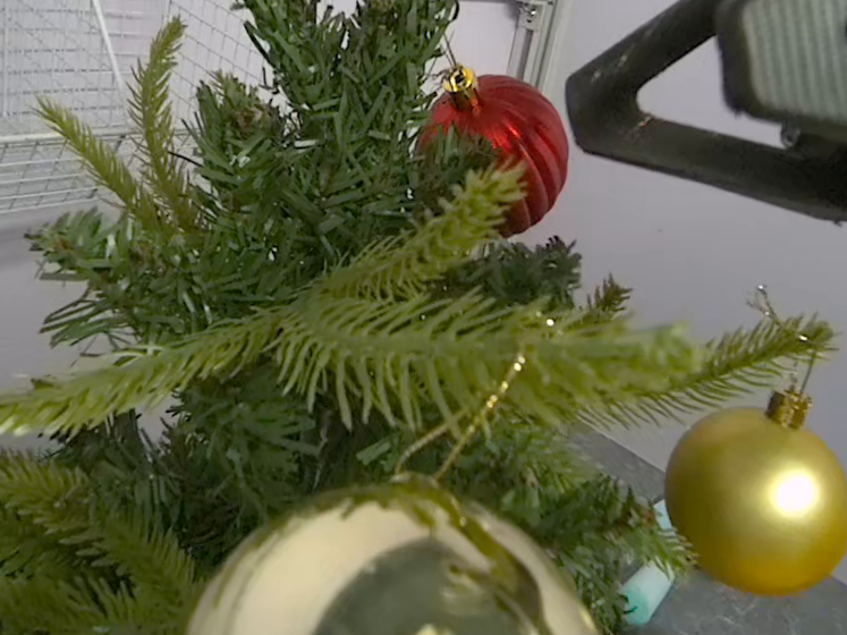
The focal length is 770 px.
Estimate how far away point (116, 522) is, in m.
0.221
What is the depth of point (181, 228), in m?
0.251
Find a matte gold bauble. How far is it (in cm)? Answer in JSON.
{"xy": [760, 501], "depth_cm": 24.8}
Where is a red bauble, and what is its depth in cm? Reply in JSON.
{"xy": [488, 104], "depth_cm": 26.8}
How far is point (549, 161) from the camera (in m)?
0.269
